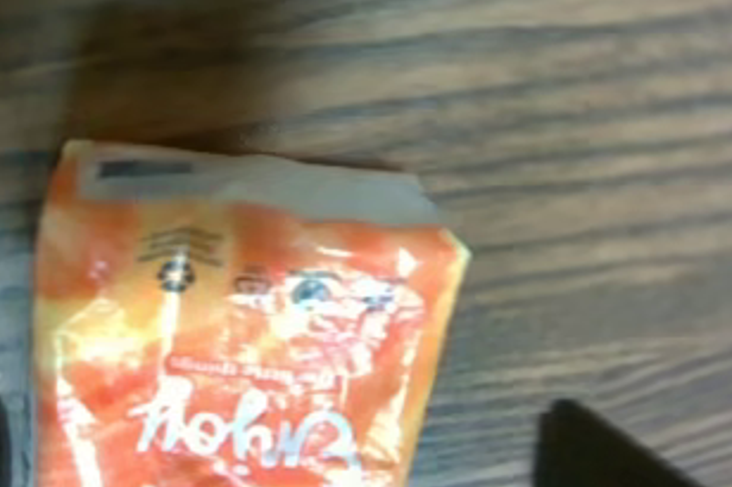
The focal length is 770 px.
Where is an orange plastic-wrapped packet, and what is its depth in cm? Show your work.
Pixel: (250, 274)
Edges: (34, 361), (430, 380)
Size in the image = sqrt((430 - 34)**2 + (380 - 361)**2) = 396 px
Actual size ~ 5.1 cm
Depth = focal length * actual size / size in the image = 770 * 5.1 / 396 = 9.9 cm
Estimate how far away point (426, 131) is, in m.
0.119
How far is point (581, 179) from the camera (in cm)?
12.6
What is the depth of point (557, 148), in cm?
12.4
